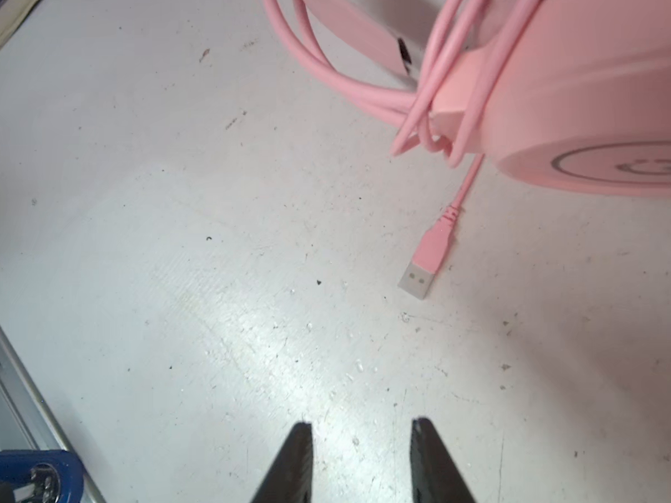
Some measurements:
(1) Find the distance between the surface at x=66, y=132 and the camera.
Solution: It's about 294 millimetres away.
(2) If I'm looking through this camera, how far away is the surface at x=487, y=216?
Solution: Looks like 198 millimetres.
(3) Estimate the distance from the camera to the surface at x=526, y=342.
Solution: The depth is 186 millimetres.
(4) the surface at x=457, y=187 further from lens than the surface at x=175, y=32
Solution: no
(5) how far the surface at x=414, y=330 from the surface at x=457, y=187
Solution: Approximately 78 millimetres.
